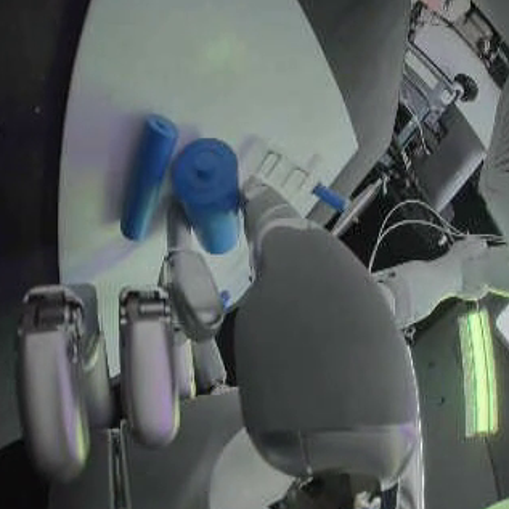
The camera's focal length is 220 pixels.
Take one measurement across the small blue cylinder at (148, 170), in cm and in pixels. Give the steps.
True size ≈ 4.9 cm
Opposite edges: (128, 238), (165, 118)
Size in pixels = √((165 − 128)² + (238 − 118)²) = 126 px
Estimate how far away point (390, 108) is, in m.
0.300
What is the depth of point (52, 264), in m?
0.093
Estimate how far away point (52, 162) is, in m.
0.064
